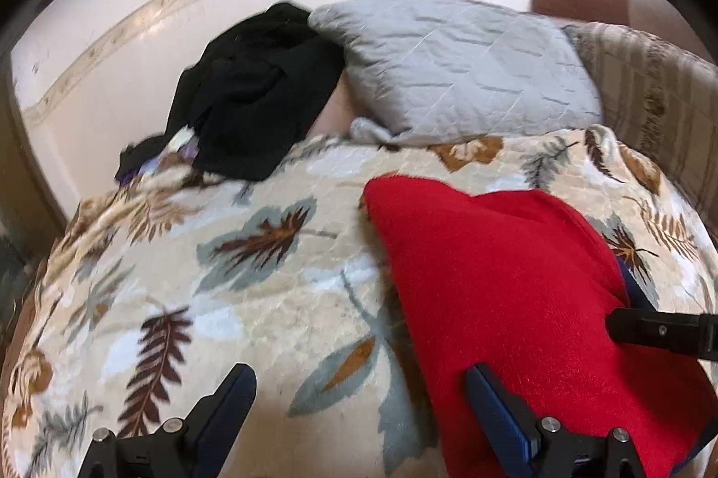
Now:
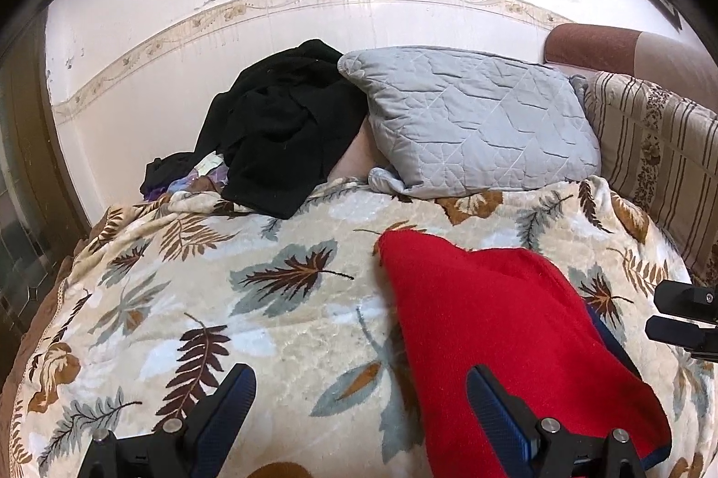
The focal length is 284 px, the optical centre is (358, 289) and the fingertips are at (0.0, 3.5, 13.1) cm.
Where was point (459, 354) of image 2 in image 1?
[473, 320]
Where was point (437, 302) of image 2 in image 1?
[440, 256]
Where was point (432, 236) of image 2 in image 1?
[428, 180]
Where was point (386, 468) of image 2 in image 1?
out of view
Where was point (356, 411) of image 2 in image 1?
[345, 406]
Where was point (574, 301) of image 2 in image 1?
[601, 251]
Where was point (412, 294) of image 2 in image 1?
[409, 249]
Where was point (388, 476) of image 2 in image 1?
out of view
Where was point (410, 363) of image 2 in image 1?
[413, 336]
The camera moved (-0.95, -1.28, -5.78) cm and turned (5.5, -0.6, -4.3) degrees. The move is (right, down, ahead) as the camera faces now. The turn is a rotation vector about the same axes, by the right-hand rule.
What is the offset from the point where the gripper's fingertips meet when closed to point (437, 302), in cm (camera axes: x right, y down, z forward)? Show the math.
Match in image 1: (440, 256)
Lens distortion: too large to triangulate
Estimated depth ≈ 21.0 cm
Right of the camera ≈ 6.0 cm
Down from the camera ≈ 1.0 cm
From the fingertips = (right, down, depth) − fingertips = (6.0, 1.0, 21.0) − (0.0, 3.5, 13.1) = (6.0, -2.5, 7.9) cm
Between the fingers? no
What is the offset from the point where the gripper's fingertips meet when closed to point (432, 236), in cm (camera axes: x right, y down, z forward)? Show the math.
Match in image 1: (428, 180)
Lens distortion: too large to triangulate
Estimated depth ≈ 30.7 cm
Right of the camera ≈ 8.3 cm
Down from the camera ≈ -5.9 cm
From the fingertips = (right, down, depth) − fingertips = (8.3, -5.9, 30.7) − (0.0, 3.5, 13.1) = (8.3, -9.4, 17.6) cm
Between the fingers? no
